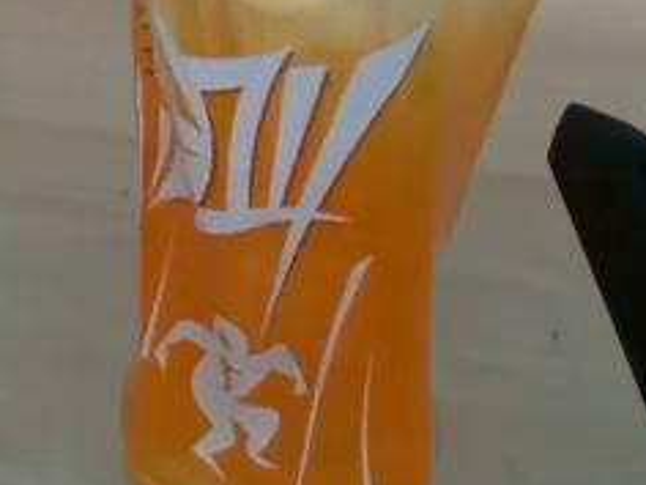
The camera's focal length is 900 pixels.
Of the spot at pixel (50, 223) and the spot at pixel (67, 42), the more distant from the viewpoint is the spot at pixel (67, 42).
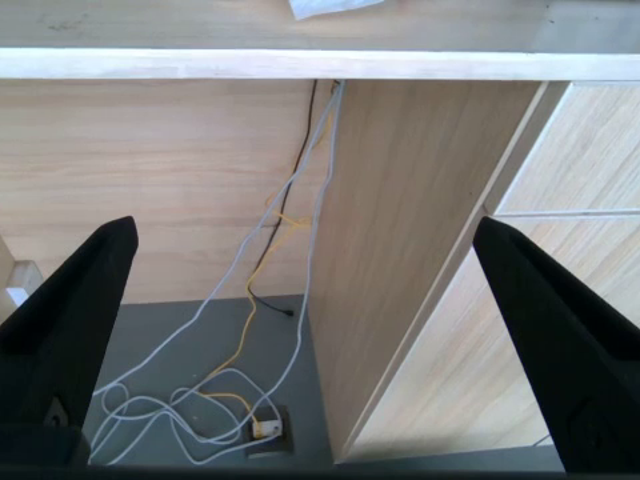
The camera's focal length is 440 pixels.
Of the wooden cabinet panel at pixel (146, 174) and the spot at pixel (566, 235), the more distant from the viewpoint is the wooden cabinet panel at pixel (146, 174).
